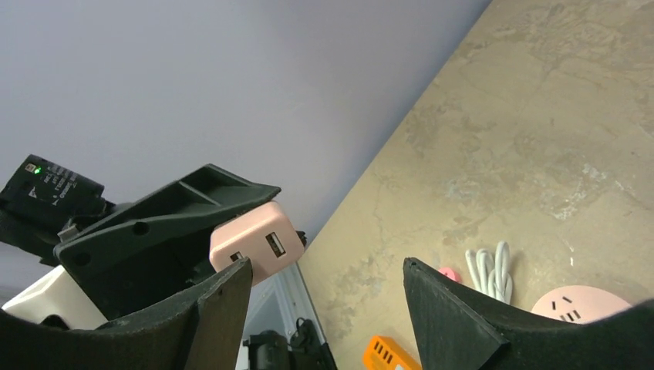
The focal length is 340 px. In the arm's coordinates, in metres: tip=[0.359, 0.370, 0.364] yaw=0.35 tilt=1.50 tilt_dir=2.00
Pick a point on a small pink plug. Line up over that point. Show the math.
Small pink plug: pixel (443, 270)
Going straight down, the gripper lands at: (585, 355)
Error right in the picture: about 0.053 m (measured in the arm's xy plane; from this camera angle, the point appears left of the landing spot)
Error up in the picture: about -0.027 m (measured in the arm's xy plane; from this camera angle, the point appears above the landing spot)
Picture right, in the arm's axes = (cos(yaw), sin(yaw)) = (cos(0.35), sin(0.35)) = (0.939, 0.343)
Picture up, in the arm's axes = (-sin(yaw), cos(yaw)) = (-0.343, 0.939)
Move = error right * picture right + error up * picture up = 0.053 * (0.939, 0.343) + (-0.027) * (-0.343, 0.939) = (0.059, -0.007) m
Target = tip + move = (0.359, 0.370) + (0.059, -0.007) = (0.418, 0.363) m
Distance to move = sqrt(0.059^2 + (-0.007)^2) = 0.059 m
Lined up before moving (within 0.02 m)? 0.059 >= 0.02, so no
